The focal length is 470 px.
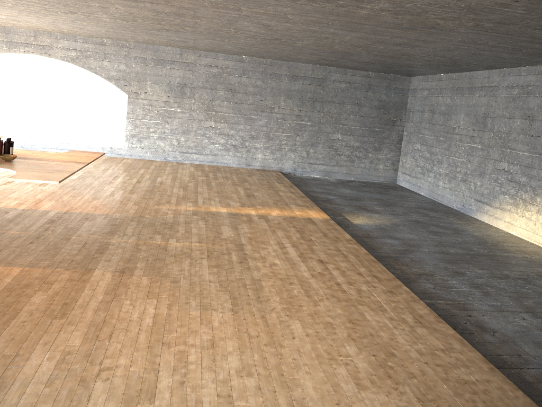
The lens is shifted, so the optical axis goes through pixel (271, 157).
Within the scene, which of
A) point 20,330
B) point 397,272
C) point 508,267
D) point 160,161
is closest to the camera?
point 20,330

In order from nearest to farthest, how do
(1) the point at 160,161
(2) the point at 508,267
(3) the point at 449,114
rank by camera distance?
(2) the point at 508,267
(3) the point at 449,114
(1) the point at 160,161

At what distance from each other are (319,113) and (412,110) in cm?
219

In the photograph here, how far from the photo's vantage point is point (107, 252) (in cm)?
432

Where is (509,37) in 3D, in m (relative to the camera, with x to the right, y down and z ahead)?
(2.62, -1.32, 5.12)

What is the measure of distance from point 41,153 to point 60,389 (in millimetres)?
3199

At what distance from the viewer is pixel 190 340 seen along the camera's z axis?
9.60ft

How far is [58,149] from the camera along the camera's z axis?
10125 millimetres

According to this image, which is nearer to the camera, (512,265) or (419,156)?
(512,265)

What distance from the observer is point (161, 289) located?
3645 mm

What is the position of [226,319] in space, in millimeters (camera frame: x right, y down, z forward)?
(-311, 1125, 3252)

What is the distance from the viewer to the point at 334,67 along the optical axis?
35.6ft

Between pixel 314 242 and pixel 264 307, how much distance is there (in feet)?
6.29

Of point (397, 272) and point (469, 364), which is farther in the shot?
point (397, 272)

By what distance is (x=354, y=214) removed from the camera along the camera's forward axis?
7.43 meters

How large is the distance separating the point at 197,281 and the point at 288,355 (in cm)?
125

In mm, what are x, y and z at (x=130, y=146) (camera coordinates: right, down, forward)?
(-3114, -255, 10351)

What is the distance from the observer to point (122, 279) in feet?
12.3

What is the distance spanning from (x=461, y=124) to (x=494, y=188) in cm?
162

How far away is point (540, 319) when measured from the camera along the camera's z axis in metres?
4.05

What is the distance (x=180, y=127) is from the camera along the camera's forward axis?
1047 centimetres

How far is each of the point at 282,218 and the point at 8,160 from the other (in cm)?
339

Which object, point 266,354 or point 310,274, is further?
point 310,274
